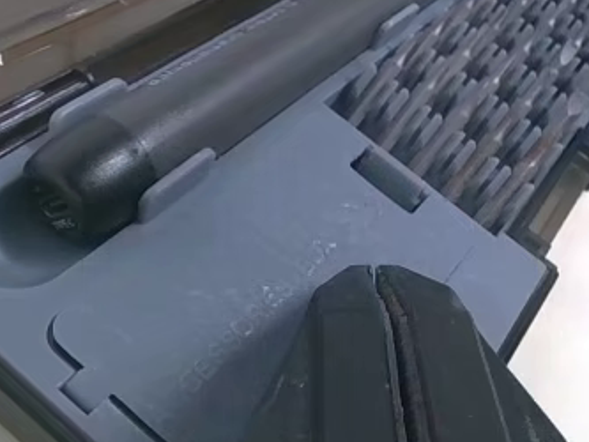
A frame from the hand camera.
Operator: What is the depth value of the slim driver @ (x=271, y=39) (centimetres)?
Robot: 11.8 centimetres
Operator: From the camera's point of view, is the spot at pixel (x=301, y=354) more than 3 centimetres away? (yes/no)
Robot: yes
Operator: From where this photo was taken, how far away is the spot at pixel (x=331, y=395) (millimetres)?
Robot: 66 millimetres
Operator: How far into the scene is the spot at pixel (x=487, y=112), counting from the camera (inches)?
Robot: 5.1 inches
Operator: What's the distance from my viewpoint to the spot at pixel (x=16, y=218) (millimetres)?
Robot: 97 millimetres
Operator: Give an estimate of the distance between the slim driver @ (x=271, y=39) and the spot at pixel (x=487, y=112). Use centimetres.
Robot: 4.2 centimetres
